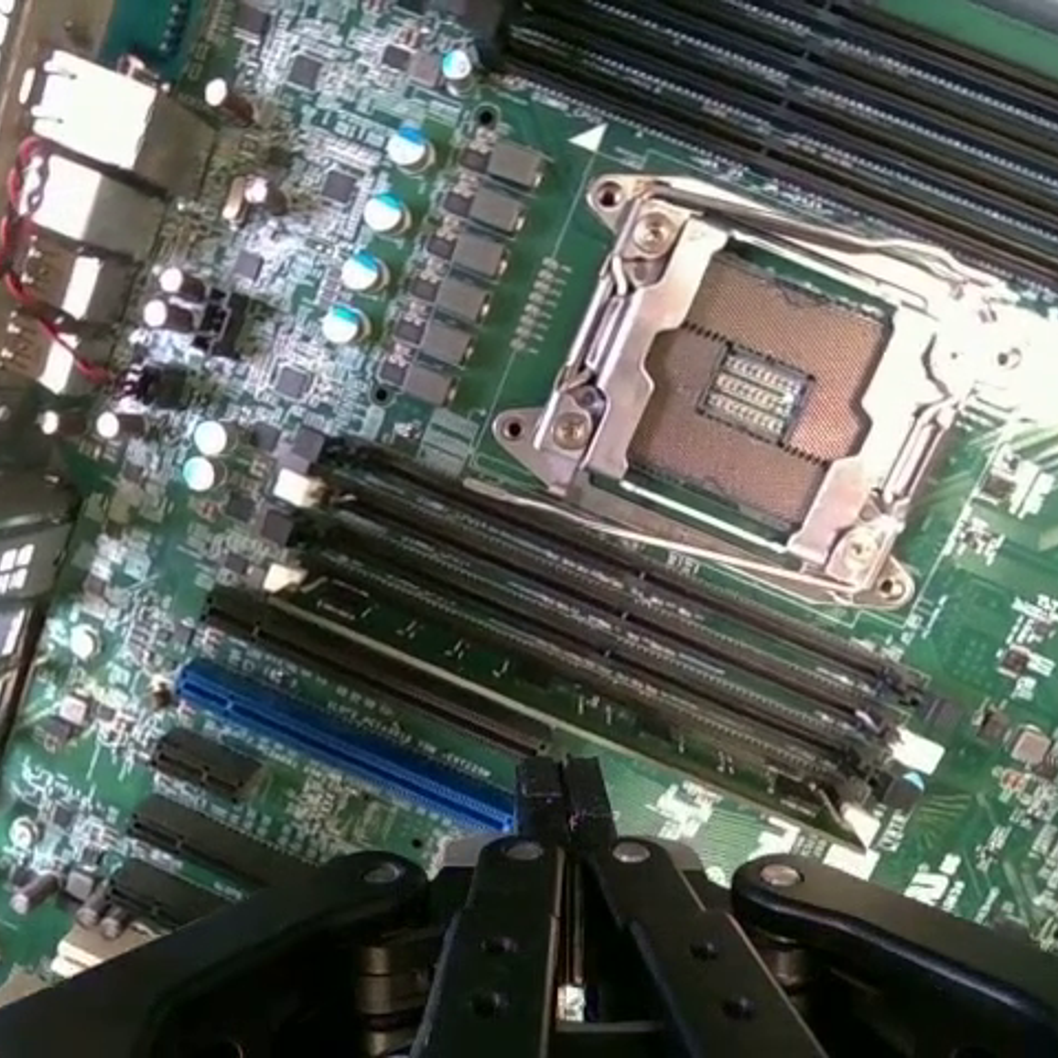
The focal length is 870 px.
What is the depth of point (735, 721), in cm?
20.1
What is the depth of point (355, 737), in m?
0.212
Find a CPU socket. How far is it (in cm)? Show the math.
Pixel: (772, 364)
Opposite edges: (585, 322), (938, 446)
Span in pixels = √((938 − 585)² + (446 − 322)²) = 374 px
Actual span ≈ 8.1 cm
Distance = focal length × actual span / span in pixels = 870 × 8.1 / 374 = 18.8 cm
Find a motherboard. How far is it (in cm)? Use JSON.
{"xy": [587, 395], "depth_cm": 19.5}
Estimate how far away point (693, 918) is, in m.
0.093
